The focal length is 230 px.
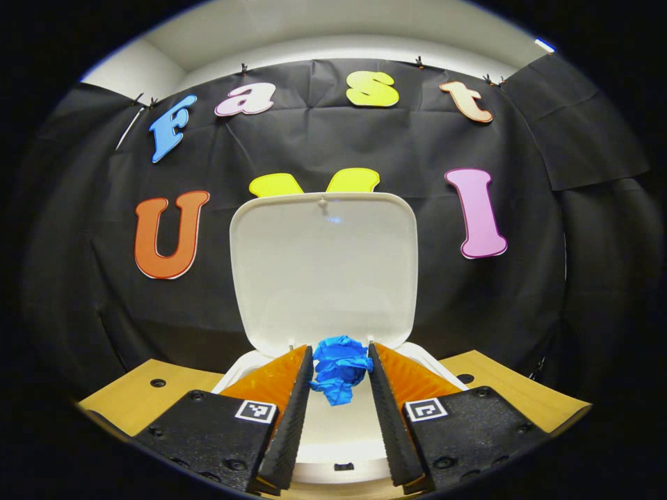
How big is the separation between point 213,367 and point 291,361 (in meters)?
0.565

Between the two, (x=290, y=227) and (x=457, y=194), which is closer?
(x=290, y=227)

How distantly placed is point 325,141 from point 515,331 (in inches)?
34.59

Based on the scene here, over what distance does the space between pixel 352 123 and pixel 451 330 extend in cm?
78.4

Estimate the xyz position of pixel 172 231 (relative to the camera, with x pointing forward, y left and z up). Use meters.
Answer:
(0.513, 0.460, 0.062)

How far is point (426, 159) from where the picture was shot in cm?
56.7

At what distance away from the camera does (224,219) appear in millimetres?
535

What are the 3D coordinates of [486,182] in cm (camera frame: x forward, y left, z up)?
(53.8, -46.8, 24.2)

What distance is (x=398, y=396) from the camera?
0.074m

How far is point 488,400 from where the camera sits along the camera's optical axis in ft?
0.161

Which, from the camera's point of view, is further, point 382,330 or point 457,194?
point 457,194

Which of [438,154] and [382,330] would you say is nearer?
[382,330]

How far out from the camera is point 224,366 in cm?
47.9

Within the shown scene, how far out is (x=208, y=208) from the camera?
53.4cm

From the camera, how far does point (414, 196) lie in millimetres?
547

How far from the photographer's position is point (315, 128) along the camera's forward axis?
0.580m

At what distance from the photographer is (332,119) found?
58.6cm

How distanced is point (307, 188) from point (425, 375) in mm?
544

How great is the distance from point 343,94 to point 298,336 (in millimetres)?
809

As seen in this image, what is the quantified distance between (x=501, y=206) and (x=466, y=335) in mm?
470

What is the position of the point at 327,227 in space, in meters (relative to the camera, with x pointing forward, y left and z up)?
(0.205, 0.005, 0.023)
